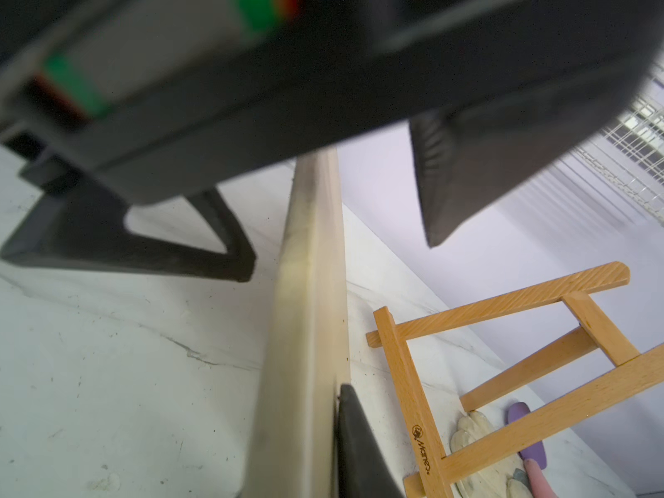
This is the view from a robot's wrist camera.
200 mm: is point <358, 355> farther than that from the camera? (Y/N) Y
Which of point <469, 481> and point <160, 418> is at the front, depth-wise? Point <160, 418>
Any idea how far point <145, 462> is from point <160, 418>? 27 mm
distance from point <191, 422> to point <181, 337>? 70 mm
Please identify which of point <145, 462> and point <181, 337> is nearest the camera. Point <145, 462>
So how far away from us is point <191, 422> in this picture? 223 mm
Please compute the straight-line distance between point <469, 481> and point <358, 355>. 179 mm
